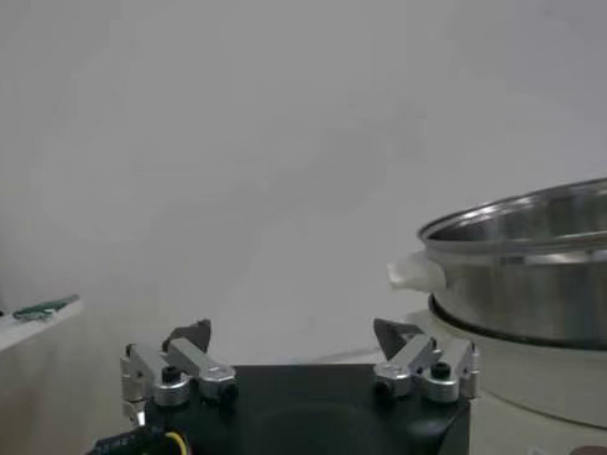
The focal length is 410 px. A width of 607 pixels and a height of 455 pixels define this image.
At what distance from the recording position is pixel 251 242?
27.64 inches

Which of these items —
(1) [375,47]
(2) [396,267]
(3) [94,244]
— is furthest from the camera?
(3) [94,244]

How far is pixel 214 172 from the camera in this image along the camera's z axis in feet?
2.277

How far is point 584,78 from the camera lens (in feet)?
2.145

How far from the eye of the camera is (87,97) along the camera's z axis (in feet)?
2.275

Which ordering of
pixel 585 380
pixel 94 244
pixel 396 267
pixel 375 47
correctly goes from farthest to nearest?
pixel 94 244
pixel 375 47
pixel 396 267
pixel 585 380

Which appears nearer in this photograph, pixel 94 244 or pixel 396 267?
pixel 396 267

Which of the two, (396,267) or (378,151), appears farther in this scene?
(378,151)

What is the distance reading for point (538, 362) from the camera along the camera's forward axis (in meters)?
0.290

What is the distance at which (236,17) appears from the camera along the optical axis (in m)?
0.670

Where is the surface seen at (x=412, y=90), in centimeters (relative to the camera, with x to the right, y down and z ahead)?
(17.1, -21.7, 66.7)

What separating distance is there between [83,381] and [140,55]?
2.001 feet

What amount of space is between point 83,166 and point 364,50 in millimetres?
524

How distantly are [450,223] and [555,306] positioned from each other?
7.94 inches

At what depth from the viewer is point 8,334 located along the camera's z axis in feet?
1.520

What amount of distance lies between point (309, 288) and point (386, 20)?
45.2 cm

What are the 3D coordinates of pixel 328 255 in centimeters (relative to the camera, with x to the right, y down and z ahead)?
(4.0, 4.7, 69.8)

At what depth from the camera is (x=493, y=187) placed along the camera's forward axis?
67.5 centimetres

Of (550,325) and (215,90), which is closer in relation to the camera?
(550,325)

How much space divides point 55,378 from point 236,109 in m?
0.616

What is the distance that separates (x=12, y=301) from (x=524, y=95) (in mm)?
964

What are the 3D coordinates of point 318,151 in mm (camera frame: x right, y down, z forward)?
(23, -126, 683)

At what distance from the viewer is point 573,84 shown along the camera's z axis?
2.151 feet
